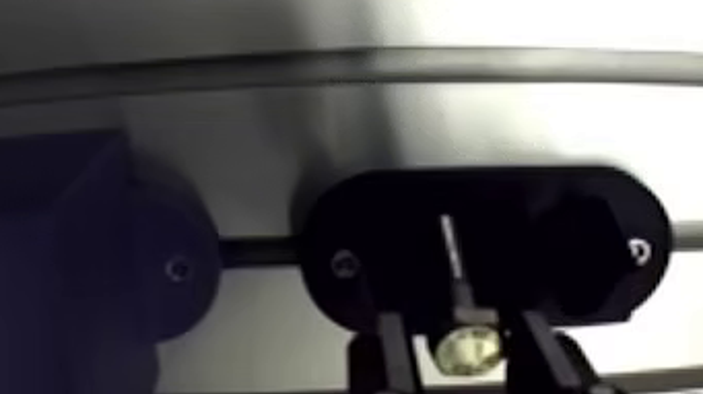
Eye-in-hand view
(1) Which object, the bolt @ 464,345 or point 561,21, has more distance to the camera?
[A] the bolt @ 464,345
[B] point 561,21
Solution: B
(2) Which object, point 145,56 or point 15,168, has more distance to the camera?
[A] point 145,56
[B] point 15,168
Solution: A
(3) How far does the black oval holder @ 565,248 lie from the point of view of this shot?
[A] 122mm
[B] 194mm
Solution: B
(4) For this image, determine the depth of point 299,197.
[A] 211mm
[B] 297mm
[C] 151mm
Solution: A
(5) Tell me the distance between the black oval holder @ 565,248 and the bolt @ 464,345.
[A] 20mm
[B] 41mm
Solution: B
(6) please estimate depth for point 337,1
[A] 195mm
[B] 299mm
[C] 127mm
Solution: A
